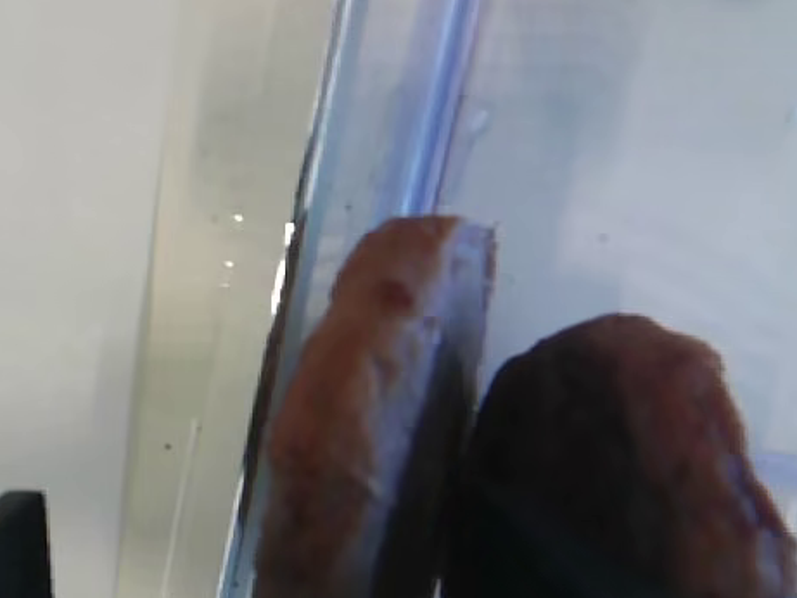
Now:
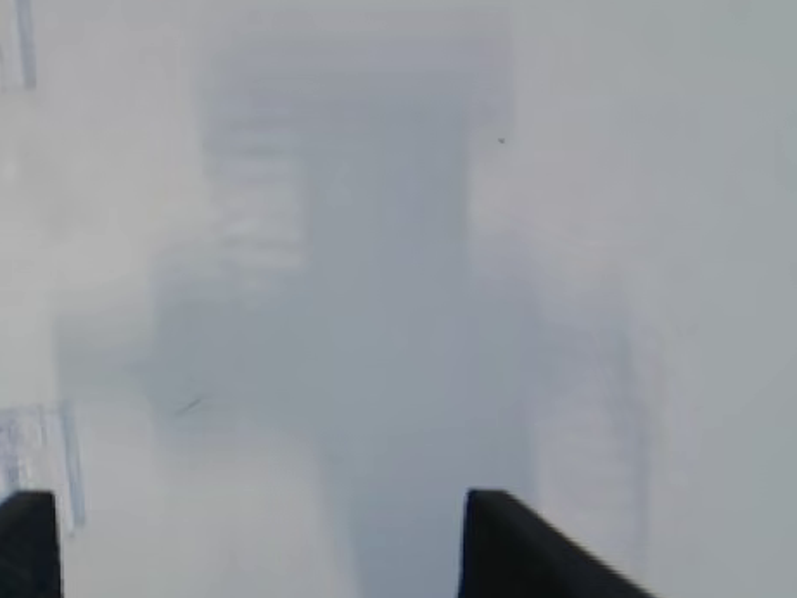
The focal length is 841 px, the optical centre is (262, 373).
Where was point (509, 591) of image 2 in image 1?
on the gripper
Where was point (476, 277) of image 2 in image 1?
out of view
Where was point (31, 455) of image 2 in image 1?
out of view
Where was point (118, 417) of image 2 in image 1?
out of view
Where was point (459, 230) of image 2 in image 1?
out of view
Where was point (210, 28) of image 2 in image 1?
out of view
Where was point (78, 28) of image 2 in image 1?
out of view
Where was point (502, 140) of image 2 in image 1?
out of view
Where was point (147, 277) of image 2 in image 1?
out of view
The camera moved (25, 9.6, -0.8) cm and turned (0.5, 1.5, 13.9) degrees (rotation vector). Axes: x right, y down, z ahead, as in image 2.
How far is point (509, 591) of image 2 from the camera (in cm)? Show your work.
In image 1: it moves with the camera, so can't triangulate
Depth ≈ 10.2 cm
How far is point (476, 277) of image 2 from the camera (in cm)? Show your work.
In image 1: out of view, so can't triangulate
Depth ≈ 25.1 cm
